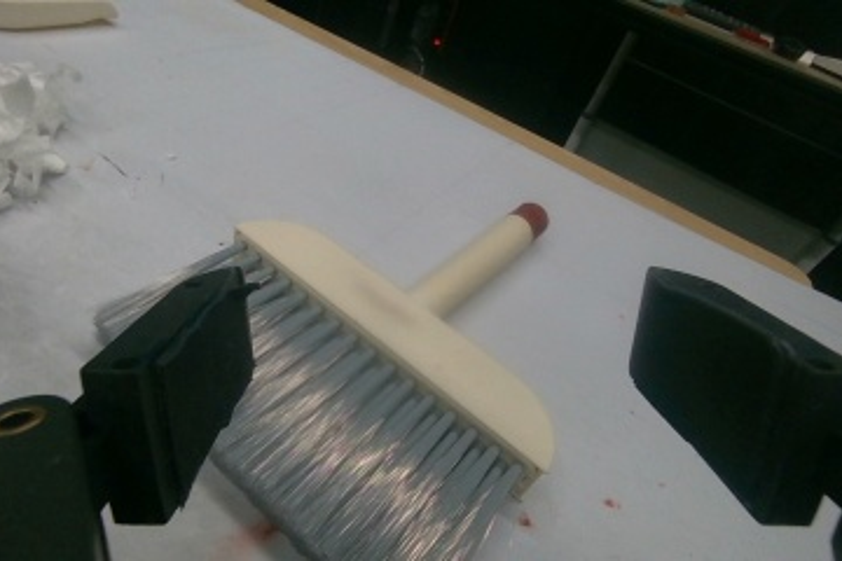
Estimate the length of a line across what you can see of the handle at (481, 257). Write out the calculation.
True span ≈ 2.2 cm
Endpoints: (470, 242), (494, 274)
Span in pixels = √((494 - 470)² + (274 - 242)²) = 40 px
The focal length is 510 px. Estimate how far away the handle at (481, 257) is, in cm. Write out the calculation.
Depth = focal length × true span / span in pixels = 510 × 2.2 / 40 = 28.1 cm
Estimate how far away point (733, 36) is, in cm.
103.0
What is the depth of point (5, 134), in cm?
21.5
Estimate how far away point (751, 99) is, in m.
1.345
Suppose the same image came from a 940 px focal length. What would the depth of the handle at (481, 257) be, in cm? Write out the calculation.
Depth = focal length × true span / span in pixels = 940 × 2.2 / 40 = 51.7 cm
